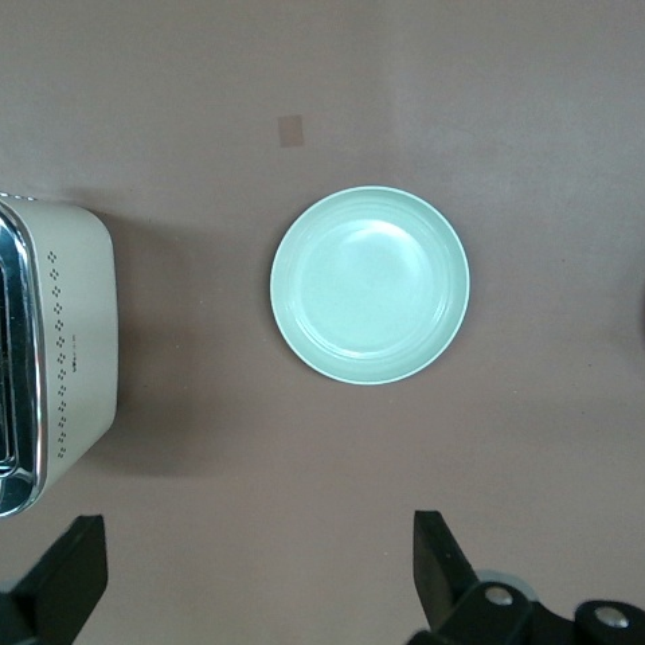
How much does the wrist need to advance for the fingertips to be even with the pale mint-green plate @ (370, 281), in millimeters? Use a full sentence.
The axial distance from the jaws to the pale mint-green plate is 380 millimetres.

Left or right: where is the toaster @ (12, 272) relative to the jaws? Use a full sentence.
With respect to the fingers, the toaster is located on the left.

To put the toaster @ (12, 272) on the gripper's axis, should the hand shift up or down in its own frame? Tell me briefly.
You'd move up.

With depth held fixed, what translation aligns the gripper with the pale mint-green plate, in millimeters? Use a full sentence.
Pointing the fingers straight at the pale mint-green plate calls for a shift of 86 millimetres to the right and 77 millimetres up.

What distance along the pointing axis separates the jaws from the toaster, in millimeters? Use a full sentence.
The approach-axis offset between the TCP and the toaster is 206 millimetres.

